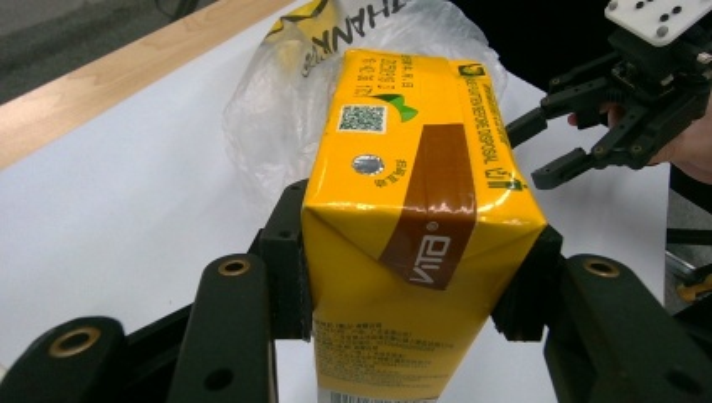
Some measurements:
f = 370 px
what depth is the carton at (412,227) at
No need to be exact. 3 inches
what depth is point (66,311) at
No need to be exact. 9 inches
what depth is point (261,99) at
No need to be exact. 10 inches
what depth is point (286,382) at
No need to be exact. 9 inches
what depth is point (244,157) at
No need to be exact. 9 inches
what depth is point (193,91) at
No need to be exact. 13 inches
